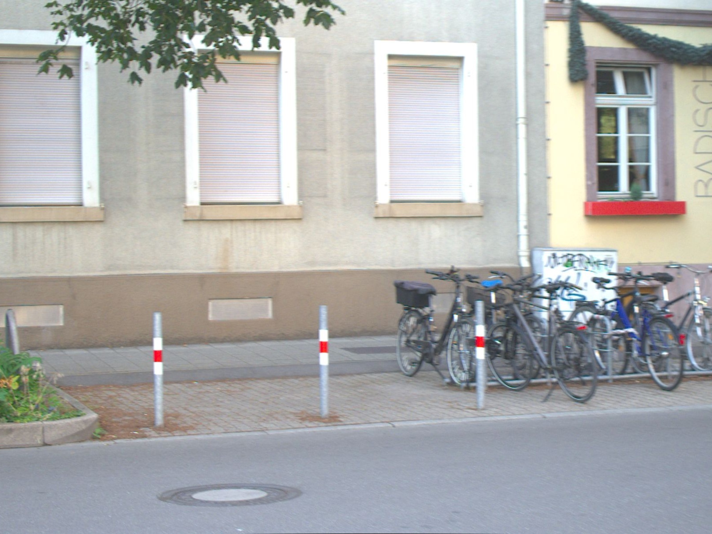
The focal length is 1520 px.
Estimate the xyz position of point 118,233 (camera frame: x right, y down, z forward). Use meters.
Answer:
(-2.89, -0.41, 18.60)

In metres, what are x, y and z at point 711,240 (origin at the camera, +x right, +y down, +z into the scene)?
(4.96, -0.37, 21.26)

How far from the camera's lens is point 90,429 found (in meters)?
12.0

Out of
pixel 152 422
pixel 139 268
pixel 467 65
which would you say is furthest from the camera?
pixel 467 65

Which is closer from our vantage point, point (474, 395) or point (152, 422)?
point (152, 422)

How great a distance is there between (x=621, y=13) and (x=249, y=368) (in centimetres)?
768

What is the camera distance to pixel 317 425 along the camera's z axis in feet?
41.7

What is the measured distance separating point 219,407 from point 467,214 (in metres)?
6.94

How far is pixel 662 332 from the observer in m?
15.0

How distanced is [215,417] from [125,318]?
5.62m

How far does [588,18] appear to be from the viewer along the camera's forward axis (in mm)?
20468

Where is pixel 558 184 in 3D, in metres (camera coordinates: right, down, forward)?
(2.72, -1.11, 20.49)

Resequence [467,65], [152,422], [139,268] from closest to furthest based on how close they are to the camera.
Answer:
1. [152,422]
2. [139,268]
3. [467,65]

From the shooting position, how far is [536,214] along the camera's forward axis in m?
20.3

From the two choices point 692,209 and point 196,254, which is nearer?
point 196,254

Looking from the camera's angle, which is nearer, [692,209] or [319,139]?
[319,139]

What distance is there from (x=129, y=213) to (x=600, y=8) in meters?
6.97

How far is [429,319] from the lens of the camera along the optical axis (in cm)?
1639

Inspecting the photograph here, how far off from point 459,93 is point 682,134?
3.34m

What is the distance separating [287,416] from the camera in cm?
1322

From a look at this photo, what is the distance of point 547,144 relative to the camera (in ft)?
67.1

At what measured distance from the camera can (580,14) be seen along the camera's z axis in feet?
67.3

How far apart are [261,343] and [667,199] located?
6084 mm
